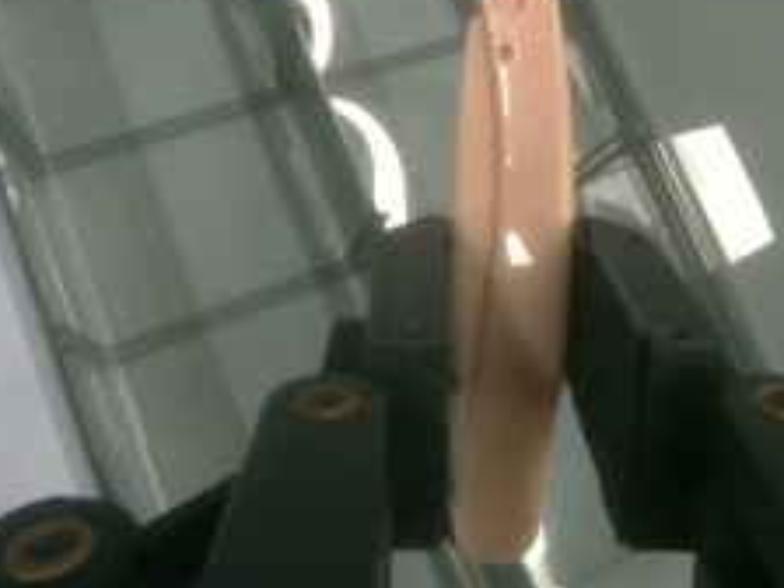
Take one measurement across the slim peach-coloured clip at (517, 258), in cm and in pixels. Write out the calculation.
Physical span ≈ 1.3 cm
Endpoints: (452, 256), (568, 261)
Span in pixels = √((568 - 452)² + (261 - 256)²) = 116 px
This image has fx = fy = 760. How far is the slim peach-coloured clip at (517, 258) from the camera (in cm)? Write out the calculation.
Distance = focal length · physical span / span in pixels = 760 · 1.3 / 116 = 8.5 cm
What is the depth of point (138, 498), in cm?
16.8
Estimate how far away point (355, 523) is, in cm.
5.3
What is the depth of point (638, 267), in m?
0.084
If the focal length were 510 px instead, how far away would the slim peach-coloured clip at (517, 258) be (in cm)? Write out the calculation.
Distance = focal length · physical span / span in pixels = 510 · 1.3 / 116 = 5.7 cm
